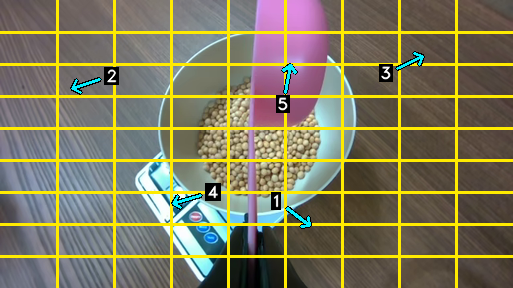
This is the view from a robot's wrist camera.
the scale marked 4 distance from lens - 29.3 cm
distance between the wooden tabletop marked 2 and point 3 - 48.6 cm
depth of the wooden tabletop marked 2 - 38.4 cm
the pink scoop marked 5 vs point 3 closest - the pink scoop marked 5
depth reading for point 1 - 28.1 cm
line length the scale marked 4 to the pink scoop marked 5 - 23.7 cm
